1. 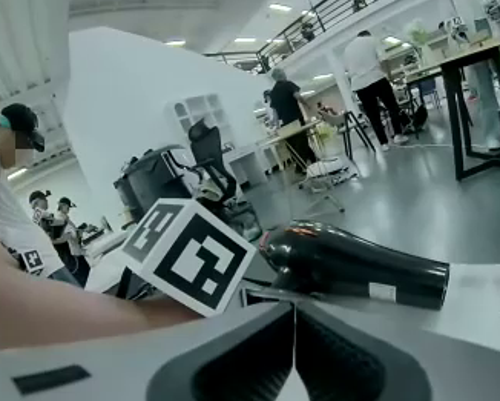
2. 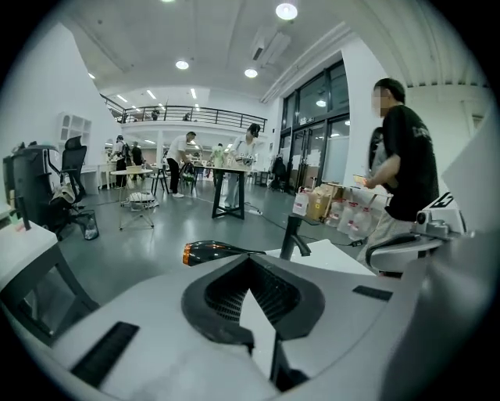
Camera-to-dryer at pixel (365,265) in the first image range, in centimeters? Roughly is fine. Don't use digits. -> Twenty-one centimetres.
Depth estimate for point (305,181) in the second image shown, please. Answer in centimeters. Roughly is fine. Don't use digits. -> Three hundred seventy-six centimetres.
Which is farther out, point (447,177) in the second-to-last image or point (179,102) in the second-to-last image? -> Point (179,102) in the second-to-last image.
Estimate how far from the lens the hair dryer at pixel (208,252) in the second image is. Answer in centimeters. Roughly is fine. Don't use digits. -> Twenty-eight centimetres.
